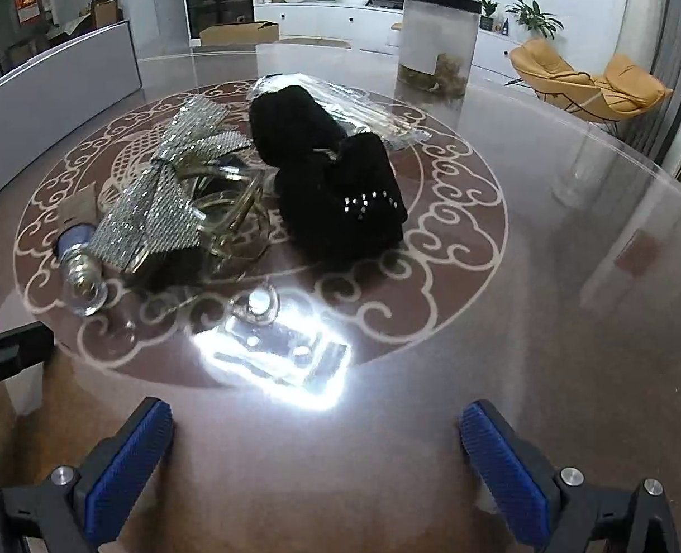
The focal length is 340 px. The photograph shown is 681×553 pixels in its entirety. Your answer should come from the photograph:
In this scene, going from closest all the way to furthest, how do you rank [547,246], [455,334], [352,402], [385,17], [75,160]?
[352,402], [455,334], [547,246], [75,160], [385,17]

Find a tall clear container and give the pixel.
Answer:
[438,42]

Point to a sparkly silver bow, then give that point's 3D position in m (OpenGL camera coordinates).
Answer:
(164,204), at (-0.067, 0.029, -0.119)

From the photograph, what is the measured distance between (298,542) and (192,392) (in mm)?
71

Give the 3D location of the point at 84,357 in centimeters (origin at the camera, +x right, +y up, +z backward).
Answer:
(-12.0, -3.6, -12.5)

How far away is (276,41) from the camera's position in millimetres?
2534

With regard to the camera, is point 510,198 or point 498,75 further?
point 498,75

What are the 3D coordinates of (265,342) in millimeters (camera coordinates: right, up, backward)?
(-31, -27, -139)

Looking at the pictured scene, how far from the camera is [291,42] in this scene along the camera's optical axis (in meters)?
2.46

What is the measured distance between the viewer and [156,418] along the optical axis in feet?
0.31

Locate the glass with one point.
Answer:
(276, 355)

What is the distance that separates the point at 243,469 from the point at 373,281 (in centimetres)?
10.1

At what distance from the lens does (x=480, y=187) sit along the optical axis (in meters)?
0.23

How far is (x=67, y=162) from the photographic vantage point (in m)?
0.25

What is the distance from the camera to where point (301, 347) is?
13.9 cm

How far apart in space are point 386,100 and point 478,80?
22.8 cm

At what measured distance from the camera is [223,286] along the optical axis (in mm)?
157

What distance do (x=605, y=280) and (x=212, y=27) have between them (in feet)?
11.41

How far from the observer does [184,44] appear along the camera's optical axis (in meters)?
2.96

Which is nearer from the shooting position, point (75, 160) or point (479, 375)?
point (479, 375)
